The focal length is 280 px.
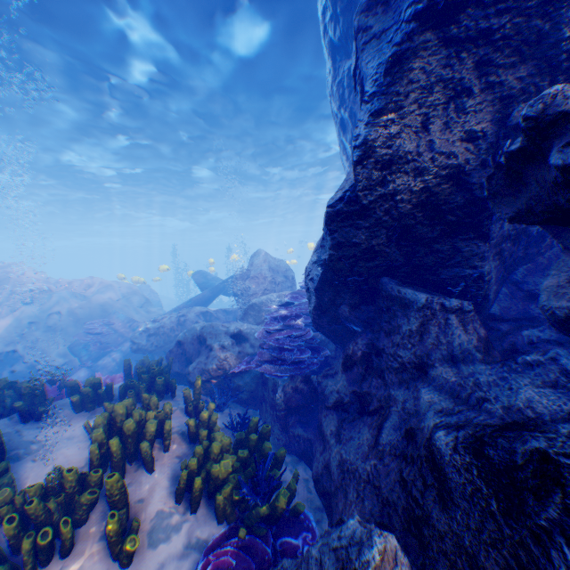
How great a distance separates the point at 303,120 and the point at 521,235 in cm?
1554

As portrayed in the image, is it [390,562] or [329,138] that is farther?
[329,138]

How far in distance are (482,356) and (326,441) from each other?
252cm

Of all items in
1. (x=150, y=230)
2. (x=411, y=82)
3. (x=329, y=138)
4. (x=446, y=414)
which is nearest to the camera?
(x=446, y=414)

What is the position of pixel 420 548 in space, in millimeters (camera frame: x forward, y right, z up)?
(2217, 1056, -2047)

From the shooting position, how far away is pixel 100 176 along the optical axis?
2347cm

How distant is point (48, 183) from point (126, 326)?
19.3 m

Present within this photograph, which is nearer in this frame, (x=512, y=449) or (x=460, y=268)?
(x=512, y=449)

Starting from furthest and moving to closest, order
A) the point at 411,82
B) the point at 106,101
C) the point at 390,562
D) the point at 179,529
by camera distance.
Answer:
1. the point at 106,101
2. the point at 179,529
3. the point at 411,82
4. the point at 390,562

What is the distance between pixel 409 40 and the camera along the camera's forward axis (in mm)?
2889

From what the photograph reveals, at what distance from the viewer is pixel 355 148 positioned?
10.7ft

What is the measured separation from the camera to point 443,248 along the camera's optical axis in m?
3.61

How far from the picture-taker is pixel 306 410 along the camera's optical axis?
5684mm

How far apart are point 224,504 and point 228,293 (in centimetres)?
1453

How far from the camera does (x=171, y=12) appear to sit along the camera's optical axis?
932cm

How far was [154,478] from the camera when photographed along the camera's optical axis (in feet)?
12.9

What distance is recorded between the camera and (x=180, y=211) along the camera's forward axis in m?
37.5

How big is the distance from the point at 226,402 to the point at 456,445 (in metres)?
4.50

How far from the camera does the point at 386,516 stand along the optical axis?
268 centimetres

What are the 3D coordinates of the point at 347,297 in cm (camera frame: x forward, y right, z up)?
(473, 104, -21)

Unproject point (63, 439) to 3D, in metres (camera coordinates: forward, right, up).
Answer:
(4.70, -3.65, -2.55)

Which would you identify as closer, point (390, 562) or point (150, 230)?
point (390, 562)

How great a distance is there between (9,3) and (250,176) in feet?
58.3
